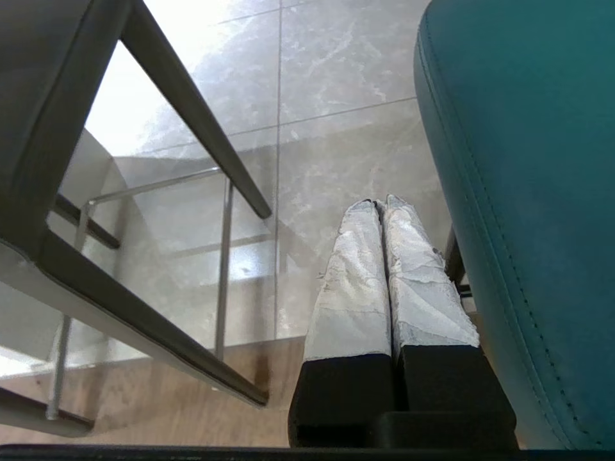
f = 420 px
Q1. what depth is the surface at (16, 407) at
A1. I'd estimate 0.660 m.

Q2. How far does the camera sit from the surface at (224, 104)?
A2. The surface at (224, 104) sits about 1.252 m away.

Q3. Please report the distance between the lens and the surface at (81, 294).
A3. I'd say 0.380 m.

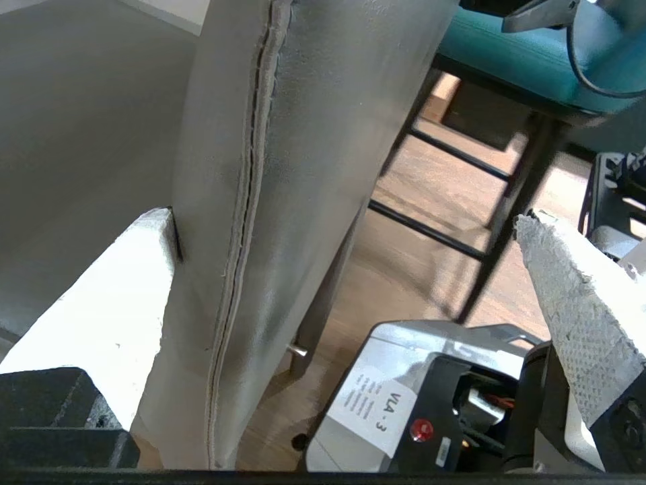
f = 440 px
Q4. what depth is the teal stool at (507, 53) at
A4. I'd estimate 0.669 m.

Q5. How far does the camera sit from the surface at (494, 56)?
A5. The surface at (494, 56) sits about 0.671 m away.

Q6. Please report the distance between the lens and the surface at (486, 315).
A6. I'd say 1.135 m.

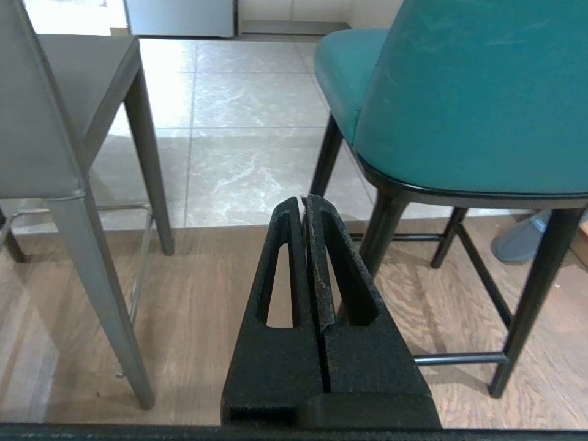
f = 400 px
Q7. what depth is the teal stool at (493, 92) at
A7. I'd estimate 0.357 m.

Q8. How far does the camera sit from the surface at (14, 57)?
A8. The surface at (14, 57) sits about 0.315 m away.

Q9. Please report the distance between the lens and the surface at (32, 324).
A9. I'd say 0.865 m.

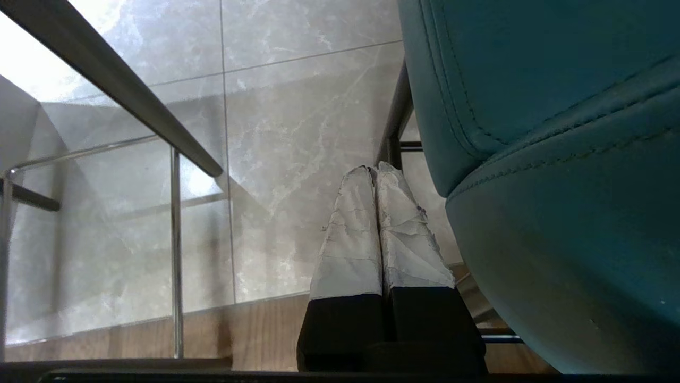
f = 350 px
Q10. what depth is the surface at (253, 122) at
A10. I'd estimate 0.848 m.

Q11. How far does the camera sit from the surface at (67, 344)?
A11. The surface at (67, 344) sits about 0.675 m away.

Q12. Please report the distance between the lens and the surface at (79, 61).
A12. I'd say 0.408 m.

